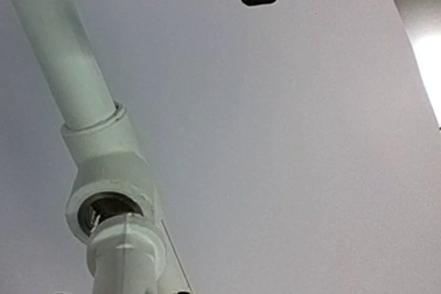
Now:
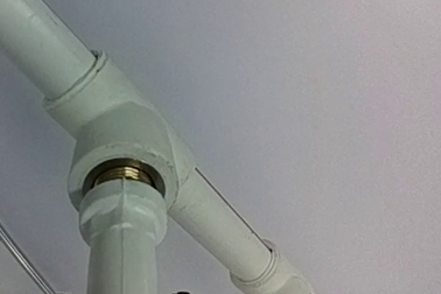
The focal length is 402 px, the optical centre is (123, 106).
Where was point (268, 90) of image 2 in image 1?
[229, 174]
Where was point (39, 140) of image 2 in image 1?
[7, 152]
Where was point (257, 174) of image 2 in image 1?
[195, 245]
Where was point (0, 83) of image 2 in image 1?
out of view
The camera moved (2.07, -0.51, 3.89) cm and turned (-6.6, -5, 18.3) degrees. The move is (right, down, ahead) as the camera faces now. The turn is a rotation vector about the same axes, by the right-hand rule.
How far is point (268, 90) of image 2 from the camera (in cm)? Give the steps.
Match in image 1: (229, 174)
Lens distortion: too large to triangulate
Estimated depth: about 57.2 cm
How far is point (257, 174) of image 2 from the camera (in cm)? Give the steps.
Match in image 1: (195, 245)
Lens distortion: too large to triangulate
Estimated depth: about 58.6 cm
